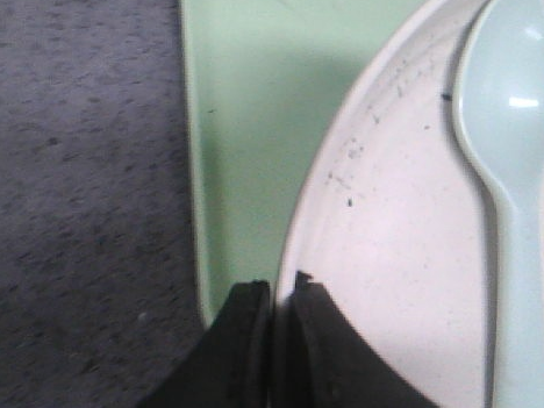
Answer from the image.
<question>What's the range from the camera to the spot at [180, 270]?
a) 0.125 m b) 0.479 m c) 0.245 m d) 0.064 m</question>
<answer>c</answer>
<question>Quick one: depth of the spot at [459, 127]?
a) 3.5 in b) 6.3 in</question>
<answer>b</answer>
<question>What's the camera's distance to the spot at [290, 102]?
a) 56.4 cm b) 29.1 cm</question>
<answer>b</answer>
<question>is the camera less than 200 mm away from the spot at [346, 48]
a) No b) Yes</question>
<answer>a</answer>
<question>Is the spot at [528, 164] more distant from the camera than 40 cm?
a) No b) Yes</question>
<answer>a</answer>
